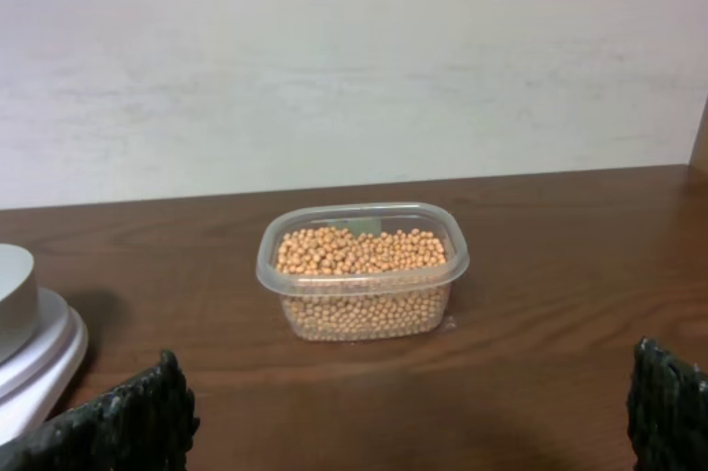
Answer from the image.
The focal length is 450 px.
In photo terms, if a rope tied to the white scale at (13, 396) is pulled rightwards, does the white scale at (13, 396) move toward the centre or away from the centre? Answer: Toward the centre.
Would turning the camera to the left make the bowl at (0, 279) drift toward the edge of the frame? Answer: No.
